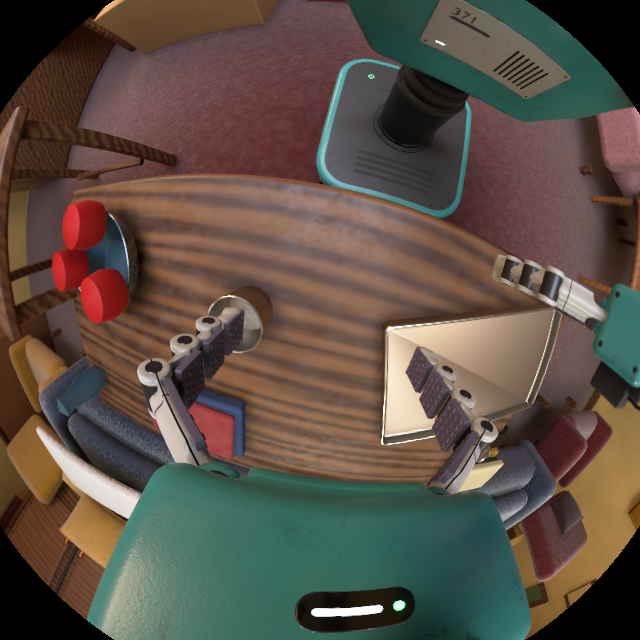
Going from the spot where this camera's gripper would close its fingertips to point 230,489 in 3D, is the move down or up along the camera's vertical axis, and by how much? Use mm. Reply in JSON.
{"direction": "down", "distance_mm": 16}

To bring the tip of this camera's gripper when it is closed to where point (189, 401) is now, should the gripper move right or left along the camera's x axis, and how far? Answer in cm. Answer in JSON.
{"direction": "left", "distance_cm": 6.4}

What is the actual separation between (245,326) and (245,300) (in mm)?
119

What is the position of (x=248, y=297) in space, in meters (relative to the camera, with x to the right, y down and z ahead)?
(-0.113, -0.035, 0.348)

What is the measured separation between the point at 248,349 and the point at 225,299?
10.1 cm

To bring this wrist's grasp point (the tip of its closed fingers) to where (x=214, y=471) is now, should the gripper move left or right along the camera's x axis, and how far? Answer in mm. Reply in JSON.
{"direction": "left", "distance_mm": 33}

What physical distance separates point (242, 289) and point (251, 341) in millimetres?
92

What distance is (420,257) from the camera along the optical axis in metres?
0.38

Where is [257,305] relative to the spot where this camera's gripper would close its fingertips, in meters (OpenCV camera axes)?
(-0.105, -0.038, 0.203)

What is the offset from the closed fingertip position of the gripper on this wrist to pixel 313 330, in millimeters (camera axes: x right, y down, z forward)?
(-19, 5, 294)

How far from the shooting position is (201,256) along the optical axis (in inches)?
15.67

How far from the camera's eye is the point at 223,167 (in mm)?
763

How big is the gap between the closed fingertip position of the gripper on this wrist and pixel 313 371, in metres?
0.34

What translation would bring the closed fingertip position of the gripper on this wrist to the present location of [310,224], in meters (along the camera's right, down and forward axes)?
(-0.023, -0.179, 0.222)

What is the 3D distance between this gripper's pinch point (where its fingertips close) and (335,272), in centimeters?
27.0

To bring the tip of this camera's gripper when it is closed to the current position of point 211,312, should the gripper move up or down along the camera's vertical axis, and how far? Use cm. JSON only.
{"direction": "up", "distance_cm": 2.8}

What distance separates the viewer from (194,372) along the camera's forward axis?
0.09 meters

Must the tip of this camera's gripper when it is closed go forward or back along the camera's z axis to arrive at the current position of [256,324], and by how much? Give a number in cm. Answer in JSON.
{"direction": "forward", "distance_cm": 28.6}

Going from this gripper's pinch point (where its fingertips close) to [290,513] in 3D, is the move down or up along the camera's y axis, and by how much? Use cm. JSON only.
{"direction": "down", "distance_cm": 1.9}

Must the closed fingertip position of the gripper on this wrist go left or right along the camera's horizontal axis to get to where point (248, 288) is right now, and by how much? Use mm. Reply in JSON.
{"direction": "left", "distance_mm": 133}
